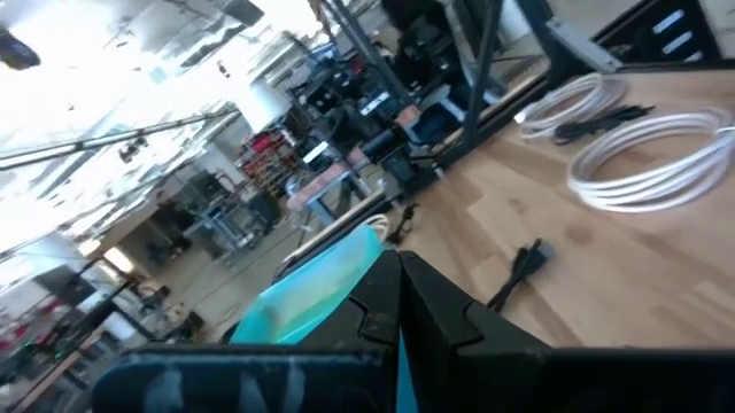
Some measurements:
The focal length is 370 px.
- Need depth of the surface at (393, 127) from the camera.
- 0.72 m
- How far does the camera sit from the surface at (29, 161)?
- 3.74 m
- For the log: distance between the surface at (126, 318) and the surface at (393, 127)?
- 4.10 m
- Could you estimate how far the surface at (214, 181) is from the camera?
- 5.12 m
